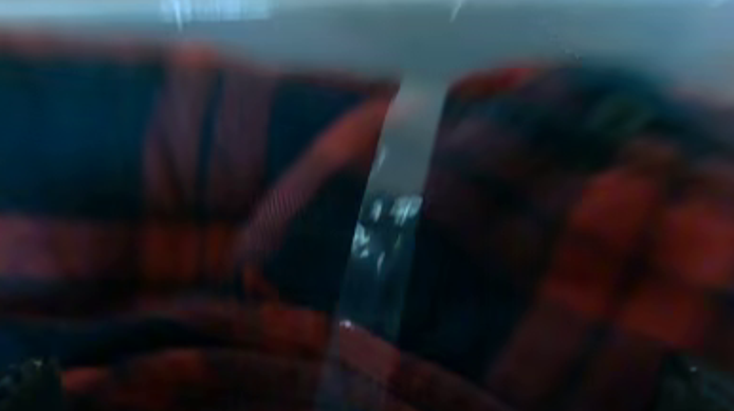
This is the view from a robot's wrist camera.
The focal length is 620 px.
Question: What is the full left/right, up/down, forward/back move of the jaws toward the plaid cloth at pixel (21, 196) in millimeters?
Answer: 72 mm left / 5 mm up / 51 mm forward.

